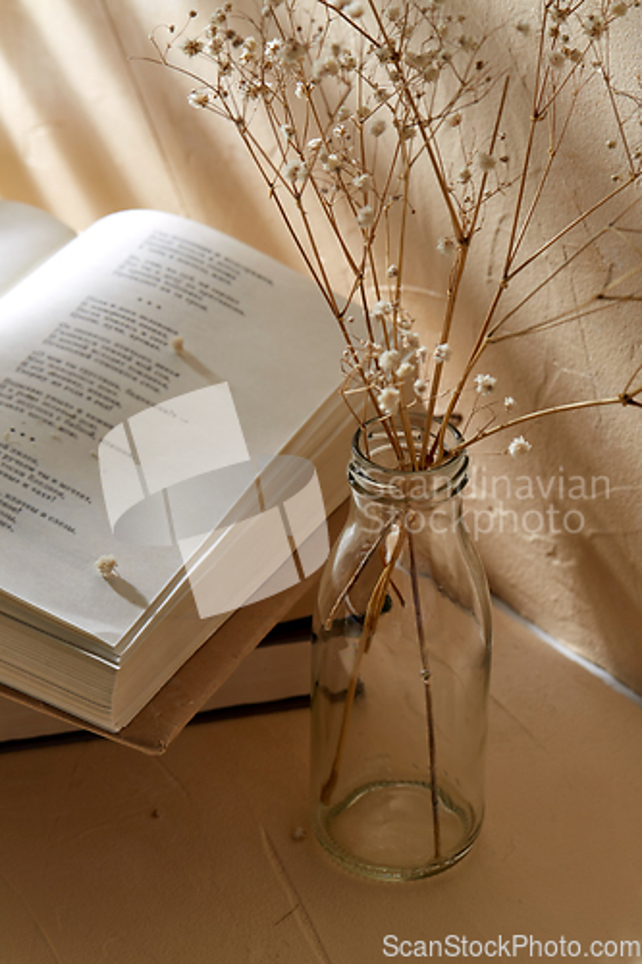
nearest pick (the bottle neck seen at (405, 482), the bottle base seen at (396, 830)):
the bottle neck
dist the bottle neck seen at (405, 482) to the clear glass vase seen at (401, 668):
8.9 centimetres
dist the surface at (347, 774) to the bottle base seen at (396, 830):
2.8 centimetres
